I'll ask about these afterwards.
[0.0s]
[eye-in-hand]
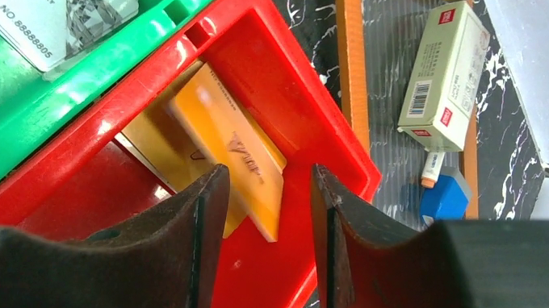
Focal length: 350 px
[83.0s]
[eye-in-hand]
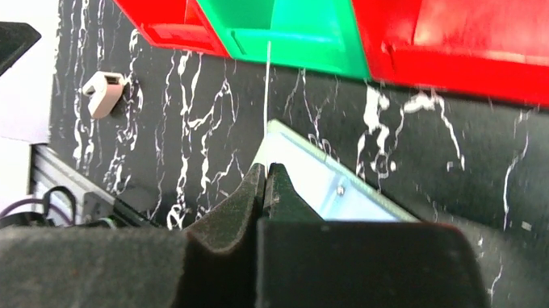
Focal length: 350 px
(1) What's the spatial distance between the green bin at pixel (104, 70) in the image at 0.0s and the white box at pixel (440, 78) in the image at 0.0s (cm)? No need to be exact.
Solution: It comes to 24 centimetres.
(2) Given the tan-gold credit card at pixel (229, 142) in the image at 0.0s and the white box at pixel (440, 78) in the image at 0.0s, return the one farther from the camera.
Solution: The white box is farther.
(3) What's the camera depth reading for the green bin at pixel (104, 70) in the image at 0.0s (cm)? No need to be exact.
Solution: 10 centimetres, roughly.
